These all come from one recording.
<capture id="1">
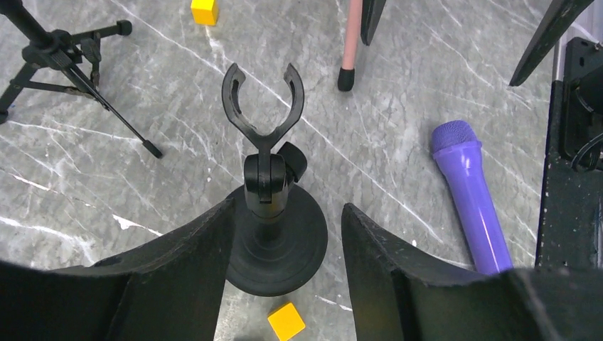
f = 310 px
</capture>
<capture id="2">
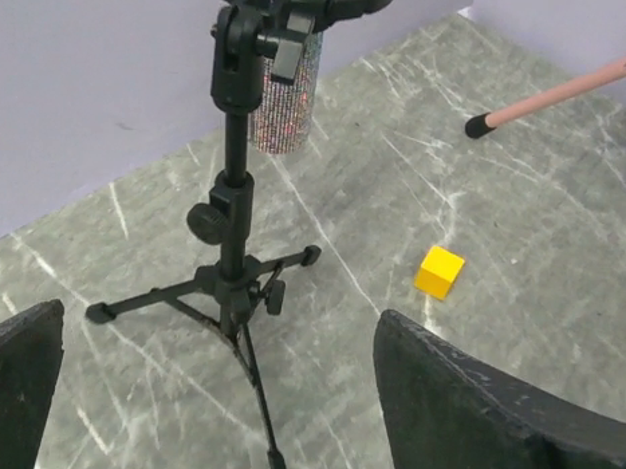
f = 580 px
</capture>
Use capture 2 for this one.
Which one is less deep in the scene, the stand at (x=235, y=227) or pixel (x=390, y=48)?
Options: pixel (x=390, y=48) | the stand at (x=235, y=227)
the stand at (x=235, y=227)
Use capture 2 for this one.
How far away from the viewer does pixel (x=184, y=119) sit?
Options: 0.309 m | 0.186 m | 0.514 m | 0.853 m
0.514 m
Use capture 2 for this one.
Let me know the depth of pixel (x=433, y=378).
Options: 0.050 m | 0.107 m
0.107 m
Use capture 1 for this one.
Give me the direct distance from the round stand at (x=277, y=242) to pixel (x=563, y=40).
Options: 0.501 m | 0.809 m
0.501 m
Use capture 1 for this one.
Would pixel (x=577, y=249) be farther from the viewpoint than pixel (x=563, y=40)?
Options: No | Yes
No
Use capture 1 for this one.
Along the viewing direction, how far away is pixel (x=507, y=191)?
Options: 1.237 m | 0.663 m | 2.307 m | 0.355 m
0.355 m
